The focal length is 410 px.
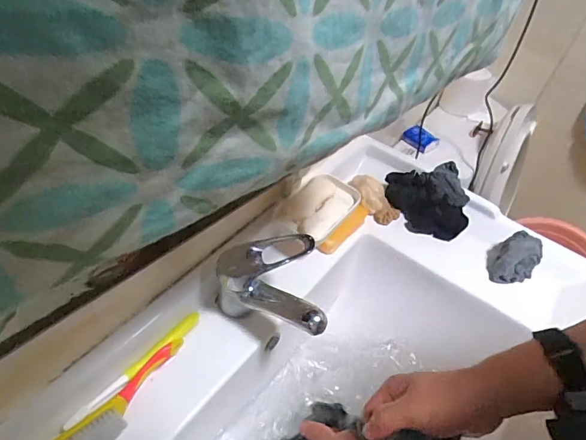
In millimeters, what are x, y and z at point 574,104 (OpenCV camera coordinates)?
(949, -388, 1388)

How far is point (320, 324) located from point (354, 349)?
22.1cm

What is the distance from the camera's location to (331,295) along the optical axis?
2.205 feet

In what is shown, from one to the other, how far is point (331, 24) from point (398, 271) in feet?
1.846

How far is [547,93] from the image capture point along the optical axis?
4.325ft

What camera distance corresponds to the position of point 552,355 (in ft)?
1.223

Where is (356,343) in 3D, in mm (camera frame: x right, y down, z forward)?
(101, 198, 660)

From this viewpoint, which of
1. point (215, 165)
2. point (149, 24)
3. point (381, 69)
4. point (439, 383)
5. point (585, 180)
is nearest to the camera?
point (149, 24)

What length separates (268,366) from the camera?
63.0 cm

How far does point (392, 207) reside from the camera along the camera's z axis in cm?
69.9

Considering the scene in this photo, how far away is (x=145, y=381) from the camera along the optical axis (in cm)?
47.6

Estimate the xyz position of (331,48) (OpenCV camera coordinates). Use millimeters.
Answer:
(14, -63, 152)

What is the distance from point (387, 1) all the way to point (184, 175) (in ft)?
0.374

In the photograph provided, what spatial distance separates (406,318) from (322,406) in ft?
0.698

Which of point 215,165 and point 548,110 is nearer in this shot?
point 215,165

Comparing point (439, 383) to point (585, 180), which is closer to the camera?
point (439, 383)

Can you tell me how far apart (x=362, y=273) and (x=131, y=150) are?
1.910ft

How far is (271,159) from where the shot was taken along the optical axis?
6.35 inches

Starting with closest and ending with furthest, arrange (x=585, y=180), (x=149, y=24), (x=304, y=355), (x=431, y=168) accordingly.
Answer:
(x=149, y=24)
(x=304, y=355)
(x=431, y=168)
(x=585, y=180)

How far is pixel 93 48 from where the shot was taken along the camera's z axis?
0.096m

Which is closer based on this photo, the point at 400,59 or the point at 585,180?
the point at 400,59

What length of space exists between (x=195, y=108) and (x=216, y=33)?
22 millimetres

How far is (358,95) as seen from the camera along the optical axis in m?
0.186
